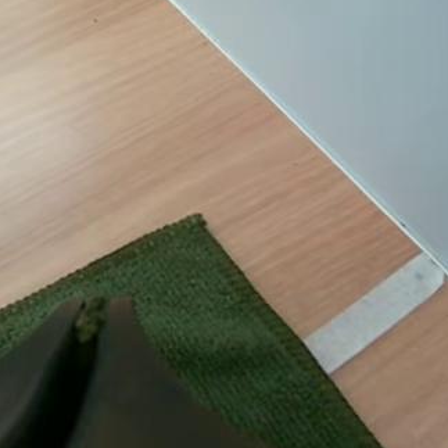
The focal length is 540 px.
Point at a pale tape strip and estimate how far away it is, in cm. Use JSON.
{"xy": [377, 314], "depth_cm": 16.4}
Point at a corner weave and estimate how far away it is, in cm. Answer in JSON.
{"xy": [194, 297], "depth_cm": 16.9}
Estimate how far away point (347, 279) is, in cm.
17.1
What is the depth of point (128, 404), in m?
0.069
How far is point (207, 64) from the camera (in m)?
0.227
